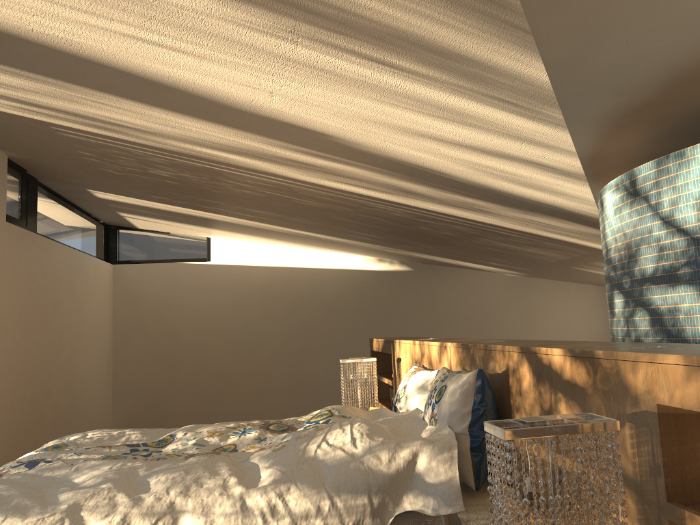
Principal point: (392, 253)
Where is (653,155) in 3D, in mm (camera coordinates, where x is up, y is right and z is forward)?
(535, 1428, 3297)

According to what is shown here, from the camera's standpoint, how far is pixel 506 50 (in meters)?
2.20

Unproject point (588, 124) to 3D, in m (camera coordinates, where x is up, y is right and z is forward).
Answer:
(0.61, 0.93, 2.84)

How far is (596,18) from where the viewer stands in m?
2.01

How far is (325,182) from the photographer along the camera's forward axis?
14.1ft

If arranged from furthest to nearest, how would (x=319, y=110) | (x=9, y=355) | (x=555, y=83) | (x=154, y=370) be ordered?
(x=154, y=370) > (x=9, y=355) > (x=319, y=110) > (x=555, y=83)

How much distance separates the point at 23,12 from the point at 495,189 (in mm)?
2751

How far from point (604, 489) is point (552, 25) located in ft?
4.92

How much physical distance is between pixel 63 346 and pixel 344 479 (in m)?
4.53

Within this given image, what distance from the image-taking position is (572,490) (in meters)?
1.19

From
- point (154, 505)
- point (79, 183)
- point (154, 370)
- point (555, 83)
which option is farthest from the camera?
point (154, 370)

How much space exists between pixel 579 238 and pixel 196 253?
180 inches

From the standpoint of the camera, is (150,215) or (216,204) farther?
(150,215)

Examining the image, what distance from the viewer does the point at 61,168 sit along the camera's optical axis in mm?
4695

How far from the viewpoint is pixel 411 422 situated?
2.50m

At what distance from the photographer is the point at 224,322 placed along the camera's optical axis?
7.29 metres

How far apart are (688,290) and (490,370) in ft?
2.88

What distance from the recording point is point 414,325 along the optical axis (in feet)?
25.3

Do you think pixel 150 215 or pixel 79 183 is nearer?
pixel 79 183

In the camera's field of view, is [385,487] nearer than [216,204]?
Yes

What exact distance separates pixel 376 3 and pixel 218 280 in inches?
231

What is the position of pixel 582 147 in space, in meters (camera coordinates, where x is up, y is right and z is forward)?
(0.54, 0.98, 3.12)

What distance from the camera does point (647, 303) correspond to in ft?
8.86
